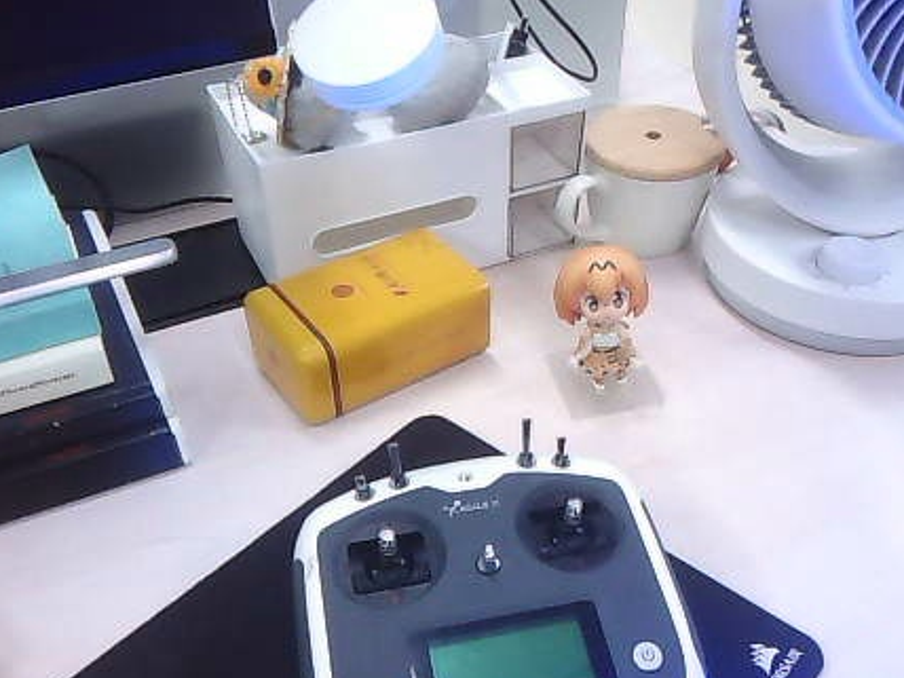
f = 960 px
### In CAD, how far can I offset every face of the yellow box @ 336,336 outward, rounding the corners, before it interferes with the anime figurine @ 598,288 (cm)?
4.5

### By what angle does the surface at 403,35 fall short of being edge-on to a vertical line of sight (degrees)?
62

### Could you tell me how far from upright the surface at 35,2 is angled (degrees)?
2

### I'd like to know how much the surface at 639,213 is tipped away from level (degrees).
85

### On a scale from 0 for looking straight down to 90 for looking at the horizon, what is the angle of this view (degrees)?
51

